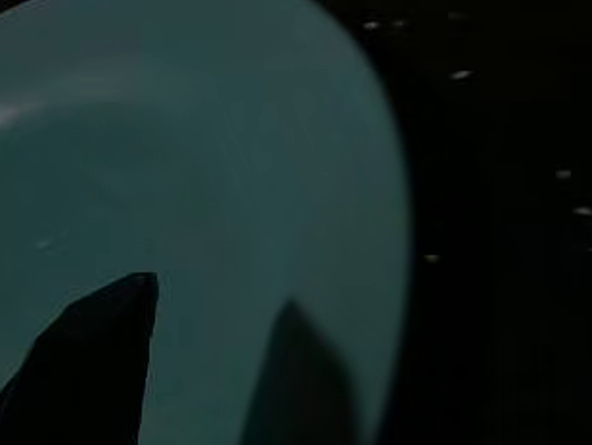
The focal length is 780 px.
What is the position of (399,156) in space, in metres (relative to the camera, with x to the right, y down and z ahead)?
(0.018, -0.012, 0.133)

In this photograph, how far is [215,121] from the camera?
17.6 centimetres

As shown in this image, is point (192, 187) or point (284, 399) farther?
point (192, 187)

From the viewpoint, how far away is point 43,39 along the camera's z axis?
8.63 inches

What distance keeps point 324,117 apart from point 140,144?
5.9 cm

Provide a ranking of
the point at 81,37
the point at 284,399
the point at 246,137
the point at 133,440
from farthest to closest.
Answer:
1. the point at 81,37
2. the point at 246,137
3. the point at 284,399
4. the point at 133,440

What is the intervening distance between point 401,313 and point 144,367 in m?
0.04

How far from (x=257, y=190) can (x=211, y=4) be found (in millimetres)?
55

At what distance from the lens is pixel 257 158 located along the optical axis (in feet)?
0.53

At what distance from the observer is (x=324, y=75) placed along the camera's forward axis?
155 millimetres

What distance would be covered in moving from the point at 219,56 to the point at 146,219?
0.04 meters

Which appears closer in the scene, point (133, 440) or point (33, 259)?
point (133, 440)

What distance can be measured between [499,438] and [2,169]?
0.15 m

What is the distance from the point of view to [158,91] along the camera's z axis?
0.630 ft

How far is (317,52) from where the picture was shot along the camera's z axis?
158mm

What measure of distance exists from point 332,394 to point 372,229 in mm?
28

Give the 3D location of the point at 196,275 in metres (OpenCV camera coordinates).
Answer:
(-0.020, 0.010, 0.157)

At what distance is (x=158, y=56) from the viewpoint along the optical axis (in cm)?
19.4

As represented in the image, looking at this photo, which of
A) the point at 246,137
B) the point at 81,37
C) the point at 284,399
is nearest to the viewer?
the point at 284,399

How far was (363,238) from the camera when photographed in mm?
129

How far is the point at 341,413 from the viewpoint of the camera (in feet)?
0.37

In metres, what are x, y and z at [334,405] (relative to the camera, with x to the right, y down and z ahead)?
(0.006, 0.027, 0.115)

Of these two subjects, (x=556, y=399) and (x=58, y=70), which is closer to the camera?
(x=556, y=399)
